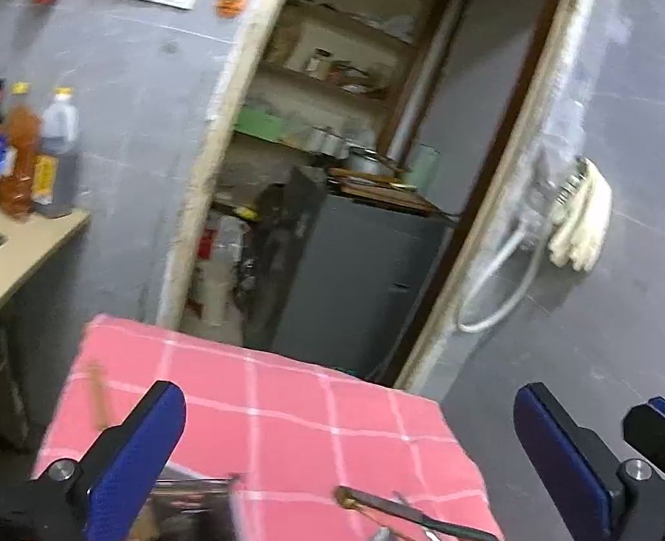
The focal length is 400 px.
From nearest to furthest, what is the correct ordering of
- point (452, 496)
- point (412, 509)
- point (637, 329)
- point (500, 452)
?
point (412, 509) < point (452, 496) < point (637, 329) < point (500, 452)

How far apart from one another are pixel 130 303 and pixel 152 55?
55.5cm

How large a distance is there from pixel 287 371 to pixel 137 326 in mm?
212

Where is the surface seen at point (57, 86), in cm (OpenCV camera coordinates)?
(-58.3, -38.3, 62.1)

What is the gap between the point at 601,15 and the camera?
29.11 inches

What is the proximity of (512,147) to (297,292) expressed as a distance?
0.82 m

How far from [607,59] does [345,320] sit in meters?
1.22

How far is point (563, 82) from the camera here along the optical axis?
0.83m

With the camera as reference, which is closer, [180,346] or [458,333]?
[180,346]

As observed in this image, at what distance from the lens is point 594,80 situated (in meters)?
0.81

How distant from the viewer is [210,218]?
179.6 cm

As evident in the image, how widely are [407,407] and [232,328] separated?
1468 mm

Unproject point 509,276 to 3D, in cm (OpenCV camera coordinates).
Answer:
(47.2, 1.7, 98.6)

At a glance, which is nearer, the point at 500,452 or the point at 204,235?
the point at 500,452

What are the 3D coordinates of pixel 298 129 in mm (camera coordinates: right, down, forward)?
(-184, -747, 2016)

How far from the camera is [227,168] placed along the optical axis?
6.702 ft

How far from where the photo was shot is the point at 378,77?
2009 mm

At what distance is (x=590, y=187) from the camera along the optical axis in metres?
0.74

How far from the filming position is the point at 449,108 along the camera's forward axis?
1.63m

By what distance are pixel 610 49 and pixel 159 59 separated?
3.666 feet

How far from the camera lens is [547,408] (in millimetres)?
89

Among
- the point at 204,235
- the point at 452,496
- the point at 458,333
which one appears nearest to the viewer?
the point at 452,496

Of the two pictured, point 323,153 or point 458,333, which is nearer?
point 458,333
